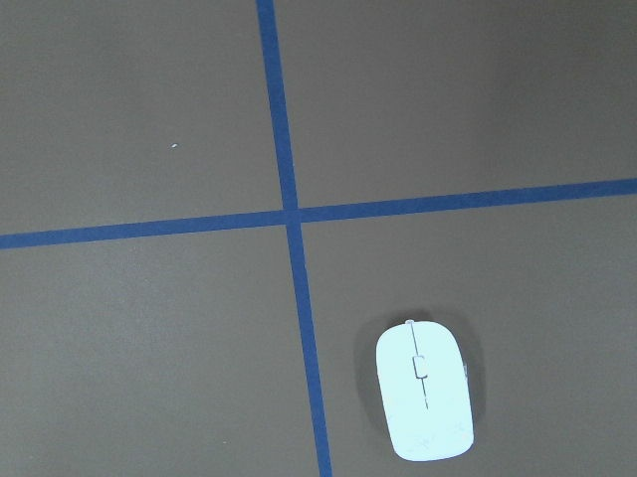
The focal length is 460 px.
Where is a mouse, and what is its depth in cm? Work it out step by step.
Position in the image: (421, 368)
Edge pixels: (382, 395), (467, 384)
Size in the image = sqrt((467 - 382)^2 + (395 - 384)^2) = 86 px
True size: about 6.1 cm
Depth = focal length * true size / size in the image = 460 * 6.1 / 86 = 32.6 cm
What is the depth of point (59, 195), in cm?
30.7
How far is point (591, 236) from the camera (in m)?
0.294
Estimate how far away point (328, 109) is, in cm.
27.9
